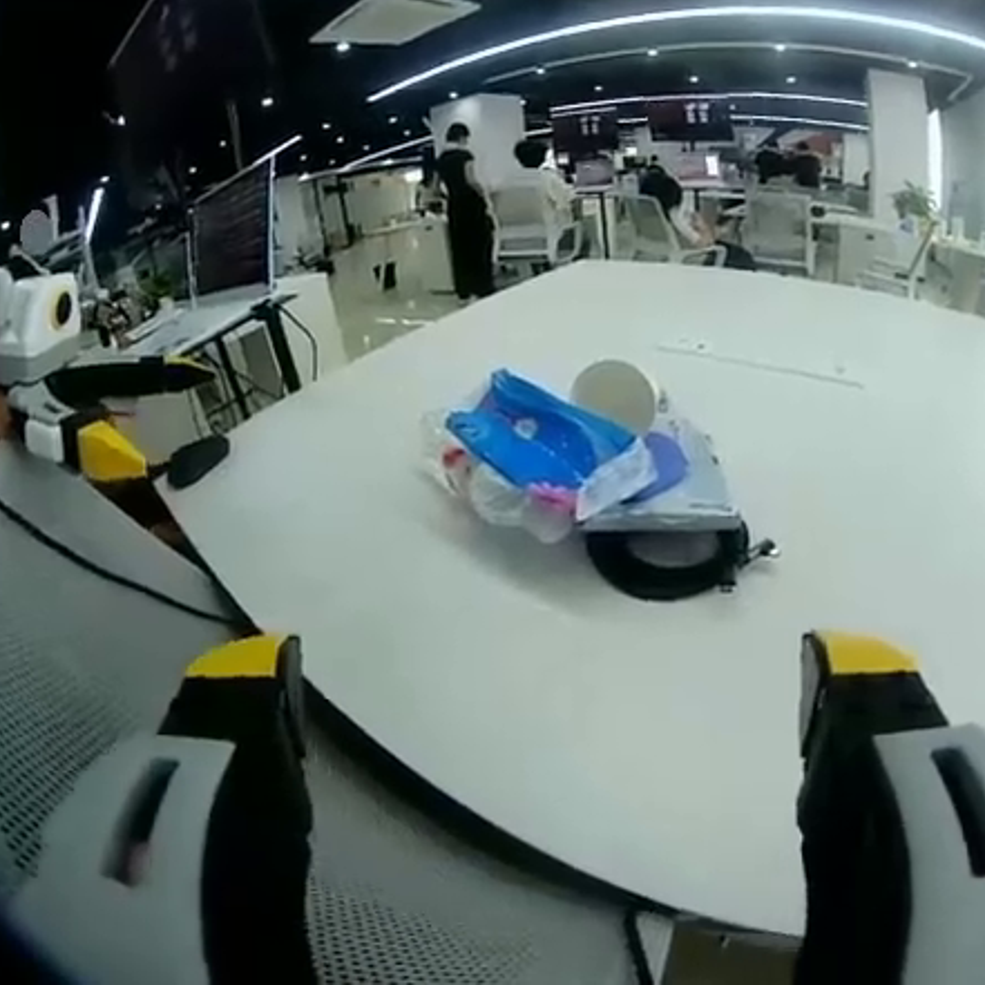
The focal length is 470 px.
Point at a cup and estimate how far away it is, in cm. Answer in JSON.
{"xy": [615, 389], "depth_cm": 37.1}
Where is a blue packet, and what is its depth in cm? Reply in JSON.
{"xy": [528, 438], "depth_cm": 32.6}
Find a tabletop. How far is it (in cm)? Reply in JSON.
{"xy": [896, 517], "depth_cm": 30.1}
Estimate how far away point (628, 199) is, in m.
2.42
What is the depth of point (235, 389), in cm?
149.5
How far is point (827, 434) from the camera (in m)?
0.41
